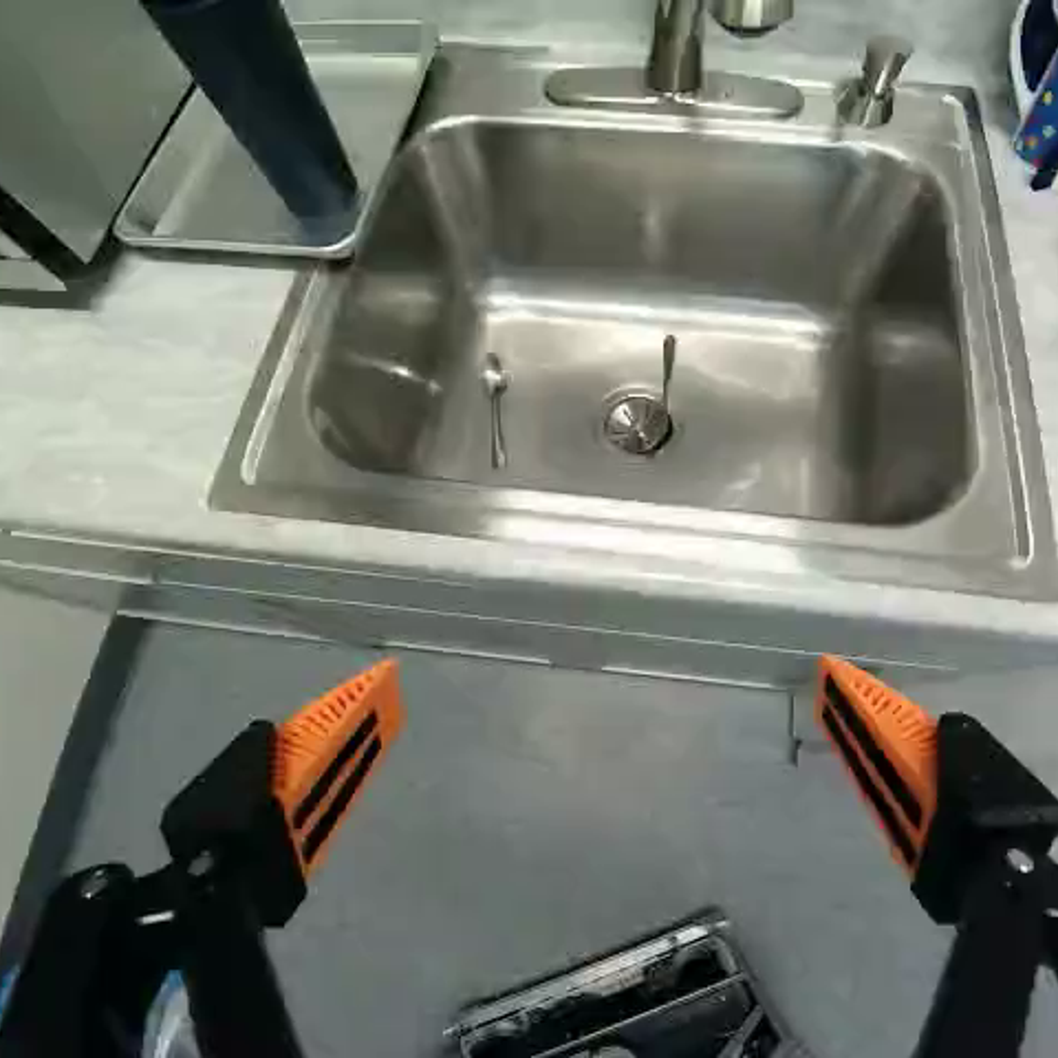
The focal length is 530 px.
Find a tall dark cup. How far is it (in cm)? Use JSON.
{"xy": [258, 100], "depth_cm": 39.4}
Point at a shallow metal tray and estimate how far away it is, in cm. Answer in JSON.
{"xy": [184, 197], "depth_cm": 50.0}
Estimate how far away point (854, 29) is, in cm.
52.4
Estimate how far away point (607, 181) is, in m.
0.58
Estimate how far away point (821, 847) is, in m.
1.10
